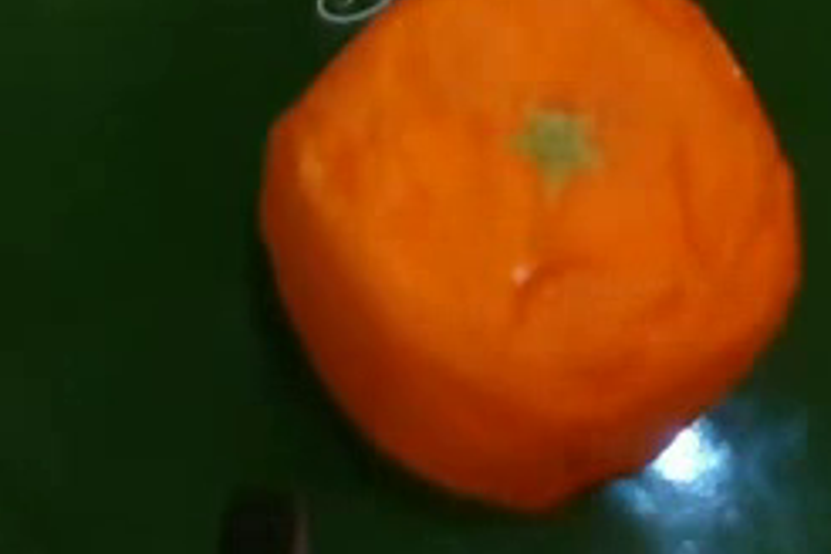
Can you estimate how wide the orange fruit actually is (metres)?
roughly 0.061 meters
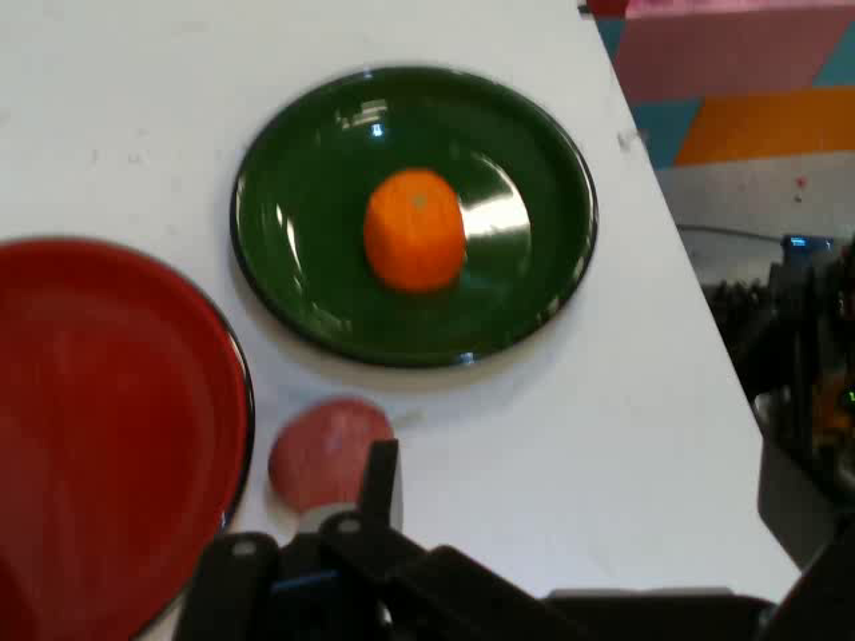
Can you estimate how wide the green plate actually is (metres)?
roughly 0.222 meters
